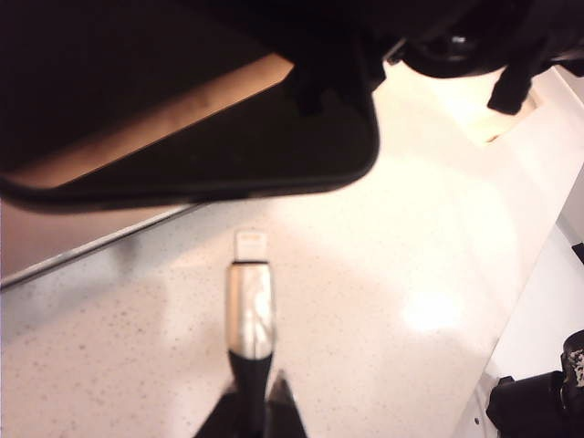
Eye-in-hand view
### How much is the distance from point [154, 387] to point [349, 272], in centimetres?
They're about 14.4 centimetres apart.

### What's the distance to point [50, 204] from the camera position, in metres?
Approximately 0.063 metres.

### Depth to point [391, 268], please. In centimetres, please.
Approximately 30.6 centimetres.

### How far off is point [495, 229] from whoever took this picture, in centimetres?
Looks like 43.9 centimetres.

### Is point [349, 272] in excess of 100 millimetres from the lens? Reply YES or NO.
YES

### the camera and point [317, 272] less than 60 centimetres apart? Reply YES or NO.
YES

